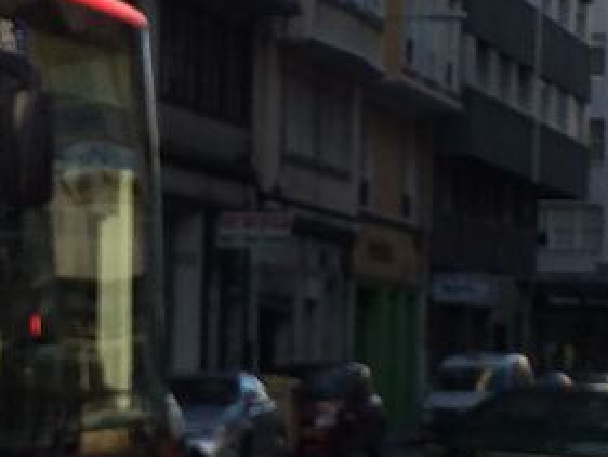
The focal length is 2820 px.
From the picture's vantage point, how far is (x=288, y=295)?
54694 mm

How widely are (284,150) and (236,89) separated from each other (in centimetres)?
314

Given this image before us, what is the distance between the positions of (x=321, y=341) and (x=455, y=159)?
43.4 ft

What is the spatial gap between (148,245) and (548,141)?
66.2 meters

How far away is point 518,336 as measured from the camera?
3102 inches

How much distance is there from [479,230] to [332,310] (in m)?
14.6

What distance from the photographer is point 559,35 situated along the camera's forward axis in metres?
77.9

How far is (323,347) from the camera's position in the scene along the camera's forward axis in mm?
57996

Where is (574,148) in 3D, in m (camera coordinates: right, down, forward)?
(7.52, -2.22, 80.17)

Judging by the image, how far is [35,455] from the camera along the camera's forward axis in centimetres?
975

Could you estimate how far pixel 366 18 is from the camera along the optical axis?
56.8 meters

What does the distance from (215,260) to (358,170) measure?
10.5m

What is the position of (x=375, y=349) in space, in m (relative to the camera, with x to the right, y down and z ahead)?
(1.59, 2.72, 63.49)

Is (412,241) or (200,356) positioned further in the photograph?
(412,241)

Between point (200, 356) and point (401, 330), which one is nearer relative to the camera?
point (200, 356)

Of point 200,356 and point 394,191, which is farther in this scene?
point 394,191

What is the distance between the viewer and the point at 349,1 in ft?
182

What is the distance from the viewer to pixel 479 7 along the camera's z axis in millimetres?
67337

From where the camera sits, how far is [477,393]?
45.1 m

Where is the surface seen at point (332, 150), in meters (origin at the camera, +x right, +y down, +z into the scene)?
(0.57, -1.59, 58.19)

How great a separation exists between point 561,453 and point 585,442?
10.4 inches
